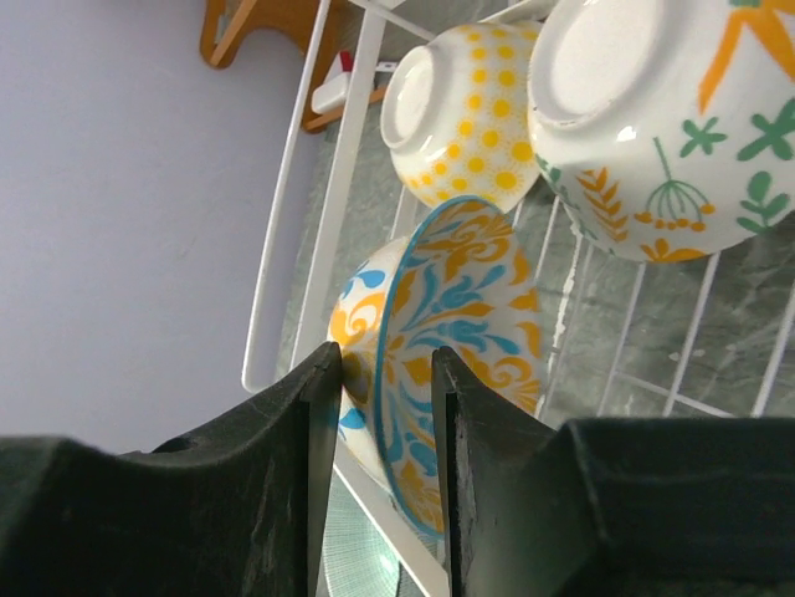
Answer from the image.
L/R offset from the fingertips to the dish rack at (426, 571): right: 0.4 inches
the blue-and-orange patterned bowl at (451, 285) forward offset from fingertips along the gripper's pointing direction: 2.1 inches
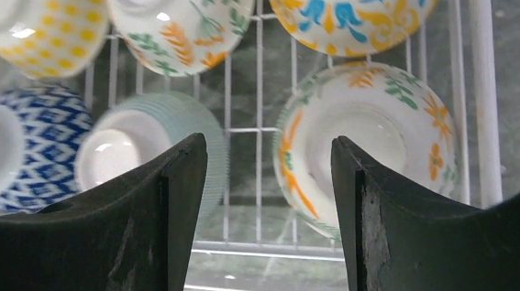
L/R offset from the fingertips to the yellow-dotted bowl at (43, 7): left: 7.2 inches
the yellow-dotted bowl at (43, 7) forward offset from fingertips along the gripper's pointing direction: 5.9 inches
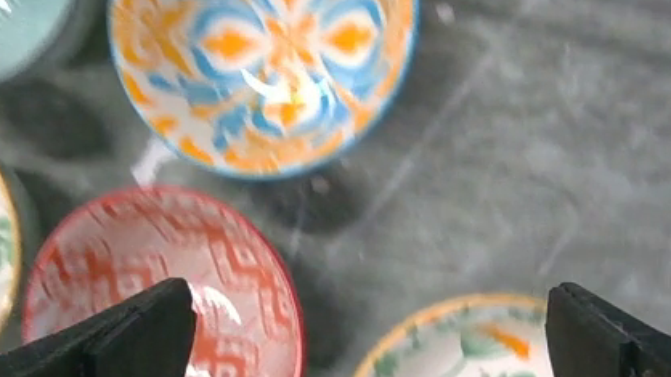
L/R offset from the fingertips to the leaf-patterned bowl at (264, 2): left: 2.2 inches
the leaf-patterned bowl at (264, 2) forward offset from fingertips along the gripper's pointing direction: 6.7 inches
